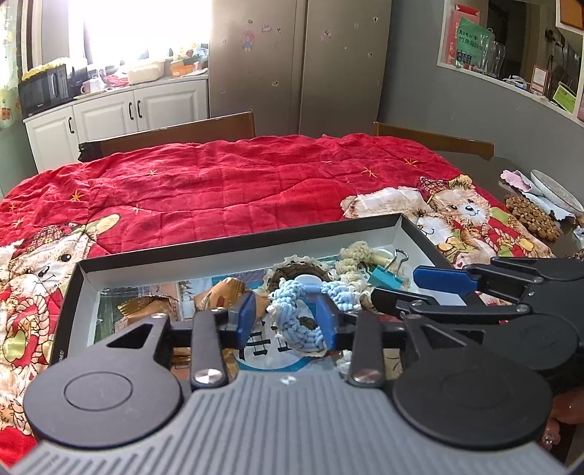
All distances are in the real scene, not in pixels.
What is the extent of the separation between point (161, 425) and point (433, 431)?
54mm

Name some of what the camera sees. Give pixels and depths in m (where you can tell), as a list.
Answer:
- brown beaded mat [531,216]
- red quilted cloth [226,190]: 0.350 m
- grey plate [554,190]
- shallow black box [233,249]: 0.225 m

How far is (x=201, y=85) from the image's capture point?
1360mm

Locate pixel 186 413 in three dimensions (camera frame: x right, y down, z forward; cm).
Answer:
(-2.2, 3.8, 4.5)

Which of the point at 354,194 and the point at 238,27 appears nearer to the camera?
the point at 354,194

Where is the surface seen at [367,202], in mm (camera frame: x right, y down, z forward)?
(102, -39, 344)

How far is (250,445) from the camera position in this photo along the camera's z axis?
0.127 ft

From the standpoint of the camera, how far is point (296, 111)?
125.6 centimetres

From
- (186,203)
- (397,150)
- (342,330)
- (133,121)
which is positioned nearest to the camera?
(342,330)

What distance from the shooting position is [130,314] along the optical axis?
13.8 centimetres

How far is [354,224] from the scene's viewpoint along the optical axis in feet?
0.834

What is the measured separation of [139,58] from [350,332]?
213.9 centimetres

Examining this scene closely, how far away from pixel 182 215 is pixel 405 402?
301 millimetres

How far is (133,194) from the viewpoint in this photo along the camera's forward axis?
335 mm

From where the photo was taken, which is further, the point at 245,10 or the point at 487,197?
the point at 245,10

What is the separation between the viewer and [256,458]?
0.036m

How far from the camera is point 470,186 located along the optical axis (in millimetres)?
401

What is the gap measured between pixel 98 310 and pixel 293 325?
16.5 centimetres
